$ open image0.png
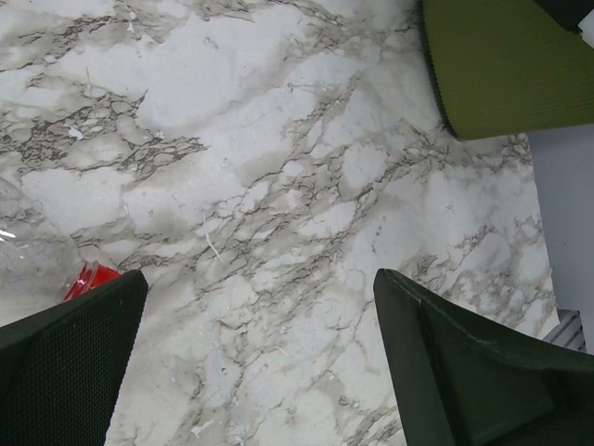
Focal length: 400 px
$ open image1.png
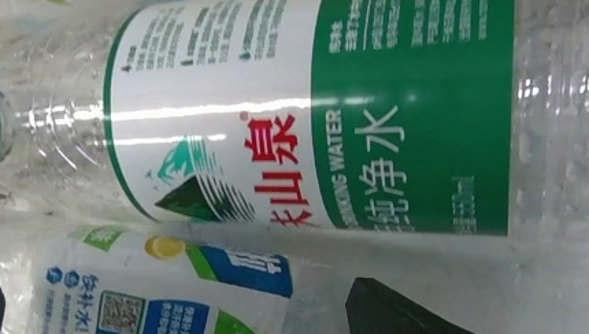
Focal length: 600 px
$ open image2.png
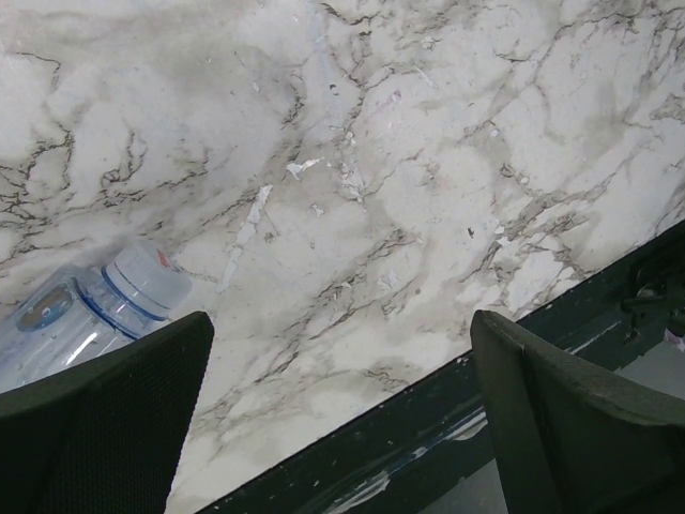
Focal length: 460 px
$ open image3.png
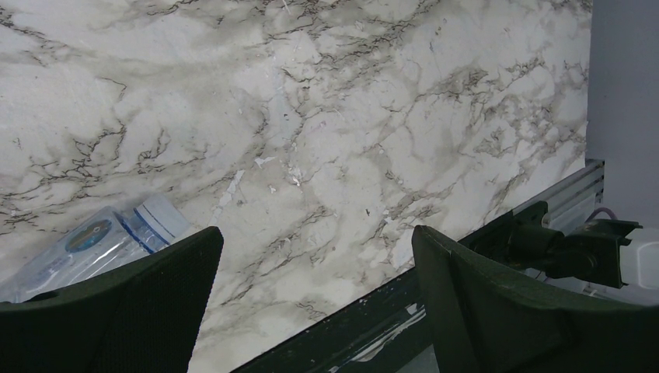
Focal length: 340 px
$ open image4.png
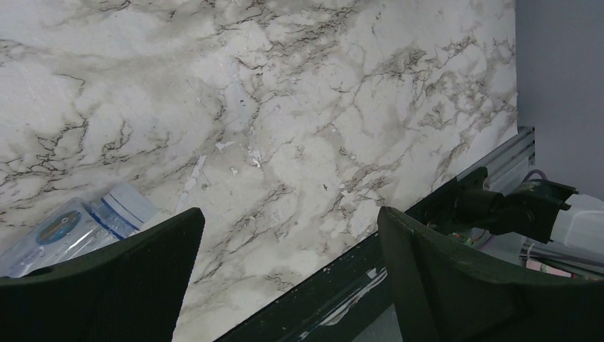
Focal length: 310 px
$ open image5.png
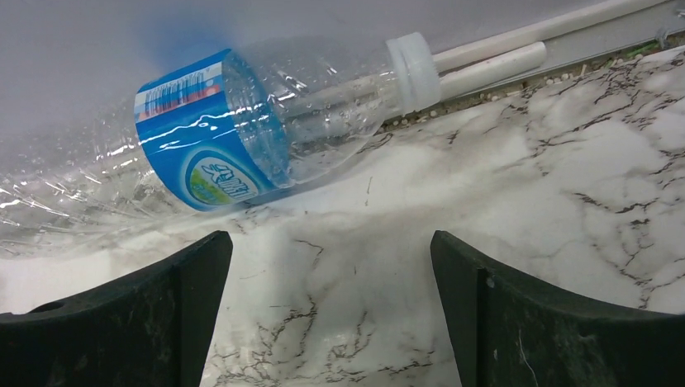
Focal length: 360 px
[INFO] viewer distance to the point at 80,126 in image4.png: 21.5 centimetres.
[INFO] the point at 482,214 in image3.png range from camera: 47.6 centimetres.
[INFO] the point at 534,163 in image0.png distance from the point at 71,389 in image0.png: 75.1 centimetres.
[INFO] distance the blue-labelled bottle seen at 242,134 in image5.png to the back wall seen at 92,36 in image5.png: 7.3 centimetres.
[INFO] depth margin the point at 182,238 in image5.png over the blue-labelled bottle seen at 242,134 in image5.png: 5.7 centimetres.
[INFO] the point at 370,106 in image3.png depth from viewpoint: 33.8 centimetres.
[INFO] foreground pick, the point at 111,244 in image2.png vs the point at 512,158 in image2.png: The point at 111,244 in image2.png.
